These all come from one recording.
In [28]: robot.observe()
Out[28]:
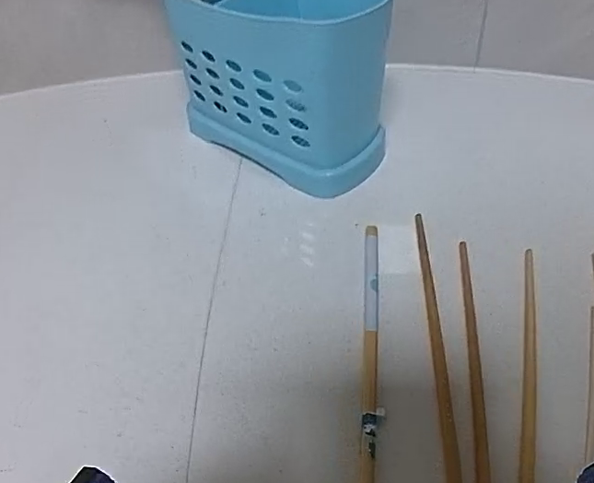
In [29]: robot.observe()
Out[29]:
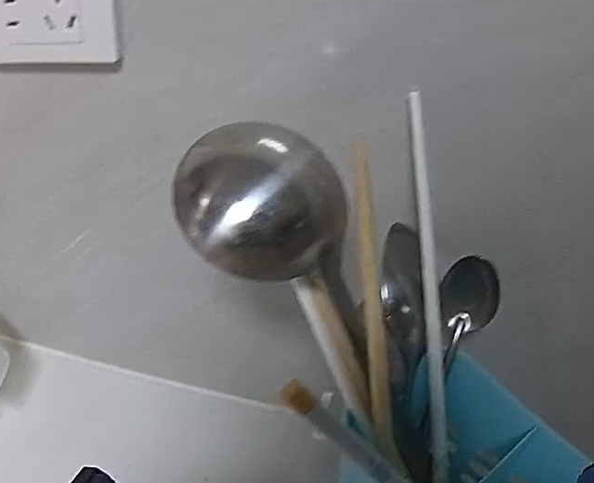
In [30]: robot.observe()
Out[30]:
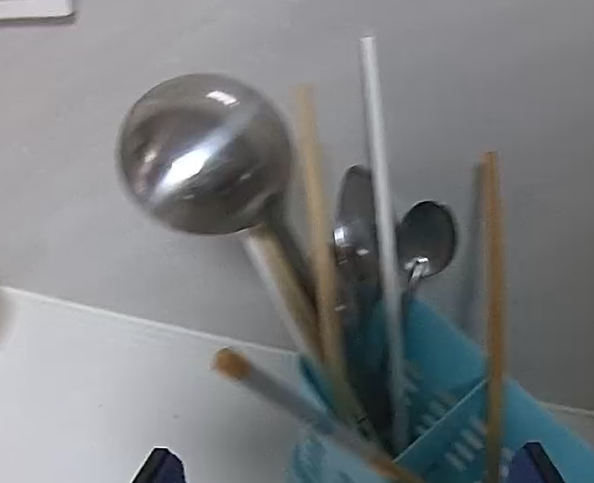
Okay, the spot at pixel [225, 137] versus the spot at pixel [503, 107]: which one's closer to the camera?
the spot at pixel [225, 137]
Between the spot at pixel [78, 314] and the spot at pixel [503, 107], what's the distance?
0.338 m
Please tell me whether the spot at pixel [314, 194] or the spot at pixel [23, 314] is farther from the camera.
the spot at pixel [23, 314]
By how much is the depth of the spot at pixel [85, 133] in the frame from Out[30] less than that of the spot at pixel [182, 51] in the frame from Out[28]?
0.090 m
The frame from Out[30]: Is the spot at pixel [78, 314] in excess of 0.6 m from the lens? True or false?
false
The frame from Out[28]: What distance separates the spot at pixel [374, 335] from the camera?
0.311 m
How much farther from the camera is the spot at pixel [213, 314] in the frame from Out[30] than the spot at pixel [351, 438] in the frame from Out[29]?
0.219 m
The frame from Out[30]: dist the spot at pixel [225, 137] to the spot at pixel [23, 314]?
0.307 m
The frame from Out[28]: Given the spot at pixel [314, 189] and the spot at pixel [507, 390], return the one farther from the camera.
the spot at pixel [314, 189]
